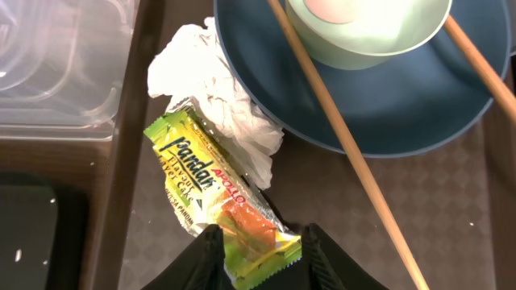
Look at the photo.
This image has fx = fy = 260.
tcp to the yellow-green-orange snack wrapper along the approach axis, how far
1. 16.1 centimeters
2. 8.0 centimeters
2
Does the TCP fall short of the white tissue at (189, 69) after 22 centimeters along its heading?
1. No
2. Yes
1
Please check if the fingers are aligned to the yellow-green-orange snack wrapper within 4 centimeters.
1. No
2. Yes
1
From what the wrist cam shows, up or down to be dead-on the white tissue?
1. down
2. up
2
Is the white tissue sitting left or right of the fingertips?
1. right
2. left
2
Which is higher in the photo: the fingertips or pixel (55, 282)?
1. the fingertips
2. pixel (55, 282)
1
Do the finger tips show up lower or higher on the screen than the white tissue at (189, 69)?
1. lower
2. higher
1
